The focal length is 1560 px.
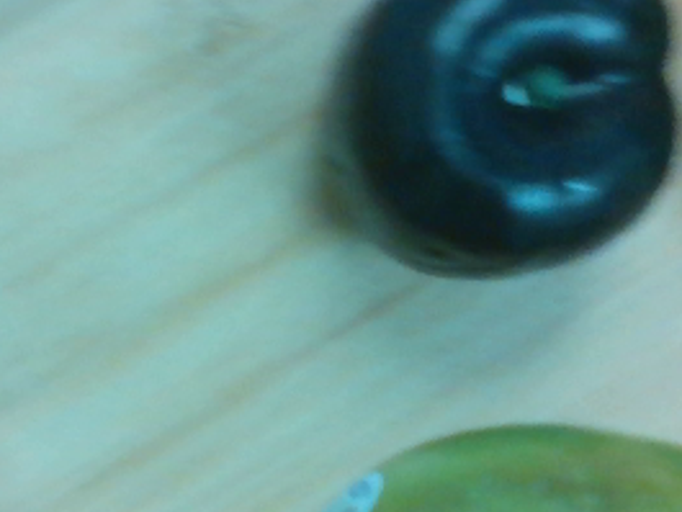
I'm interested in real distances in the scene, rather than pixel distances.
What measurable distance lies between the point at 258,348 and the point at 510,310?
0.169 feet

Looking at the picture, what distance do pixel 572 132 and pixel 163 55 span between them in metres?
0.085

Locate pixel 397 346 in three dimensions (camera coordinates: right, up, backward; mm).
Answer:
(11, -18, -312)

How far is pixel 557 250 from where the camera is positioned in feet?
0.889

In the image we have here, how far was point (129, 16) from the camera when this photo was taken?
0.304 metres

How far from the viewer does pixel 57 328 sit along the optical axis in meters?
0.297

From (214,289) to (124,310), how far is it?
18 mm

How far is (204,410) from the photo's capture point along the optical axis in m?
0.302

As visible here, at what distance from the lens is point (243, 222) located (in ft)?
1.006

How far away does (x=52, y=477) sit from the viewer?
29.5 cm

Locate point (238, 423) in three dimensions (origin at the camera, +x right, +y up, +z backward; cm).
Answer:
(-2.0, -3.3, -30.4)

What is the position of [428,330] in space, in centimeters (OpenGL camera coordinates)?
(1.7, -1.5, -31.3)

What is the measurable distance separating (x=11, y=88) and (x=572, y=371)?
4.91 inches

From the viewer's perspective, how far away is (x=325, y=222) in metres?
0.310

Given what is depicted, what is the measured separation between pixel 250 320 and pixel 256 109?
42mm

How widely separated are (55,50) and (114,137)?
0.021 m

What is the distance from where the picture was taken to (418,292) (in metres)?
0.313

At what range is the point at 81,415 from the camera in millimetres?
297
